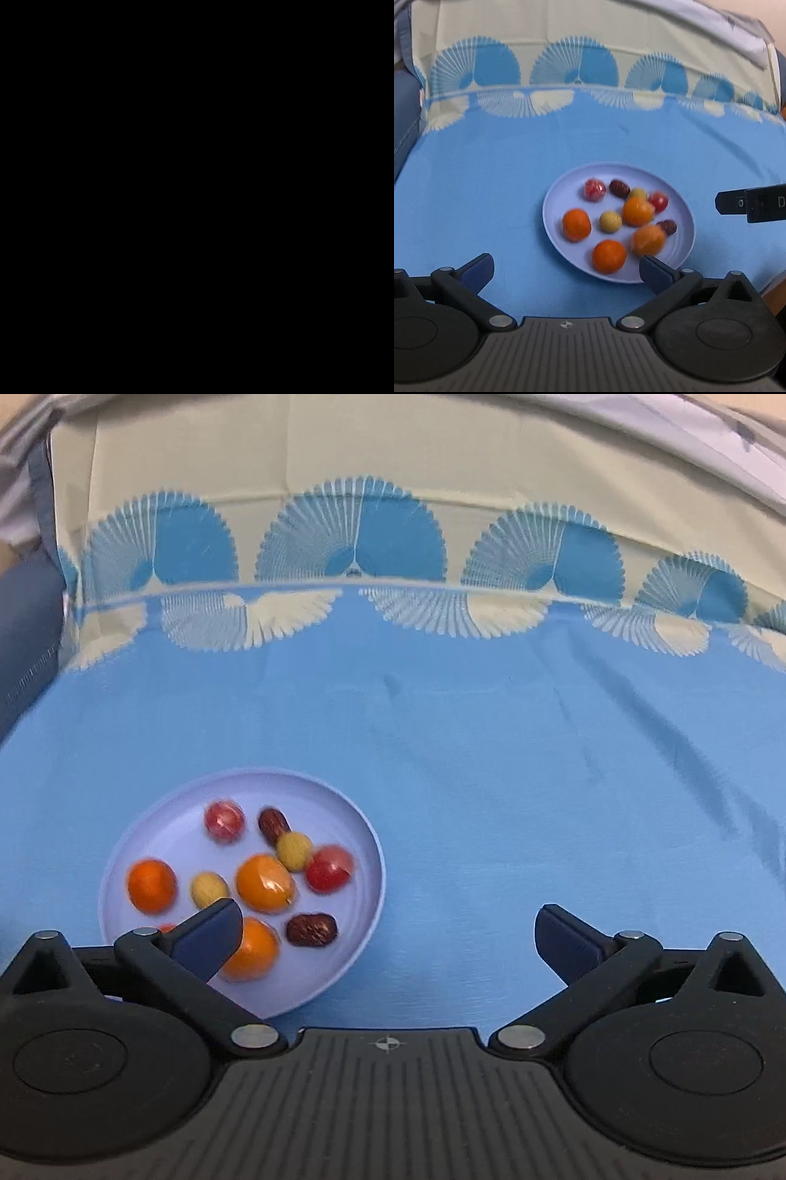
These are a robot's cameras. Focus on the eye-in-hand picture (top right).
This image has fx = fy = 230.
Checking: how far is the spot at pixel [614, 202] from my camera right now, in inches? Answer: 12.7 inches
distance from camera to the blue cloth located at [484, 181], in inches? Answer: 13.1 inches
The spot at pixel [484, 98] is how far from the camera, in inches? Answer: 21.0 inches
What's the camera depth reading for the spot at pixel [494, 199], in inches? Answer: 12.1 inches
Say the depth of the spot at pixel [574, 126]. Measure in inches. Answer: 18.8 inches
